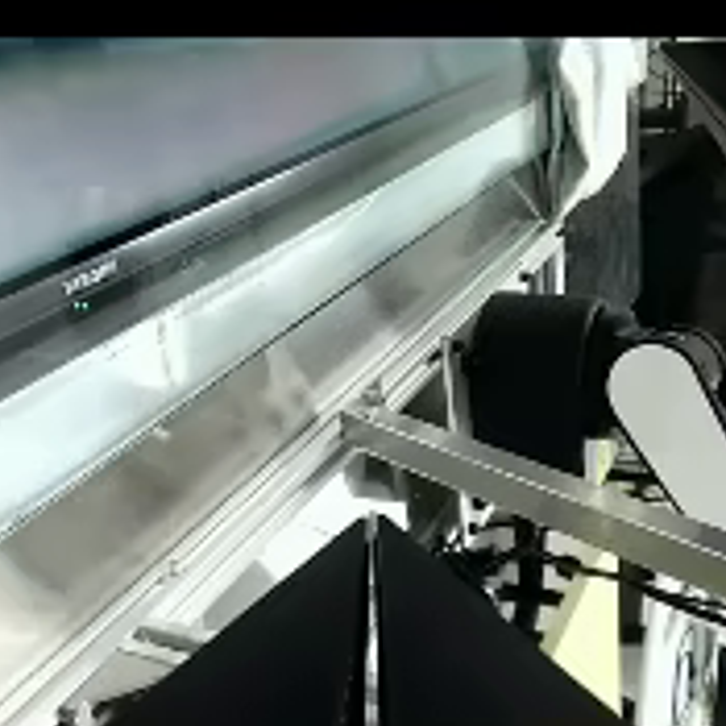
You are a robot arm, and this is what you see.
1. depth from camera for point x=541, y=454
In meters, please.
0.621 meters
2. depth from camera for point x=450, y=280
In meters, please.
0.629 meters
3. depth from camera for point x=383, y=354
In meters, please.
0.551 meters
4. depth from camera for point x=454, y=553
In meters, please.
0.649 meters
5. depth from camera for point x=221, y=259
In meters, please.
0.411 meters
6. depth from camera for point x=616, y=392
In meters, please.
0.597 meters
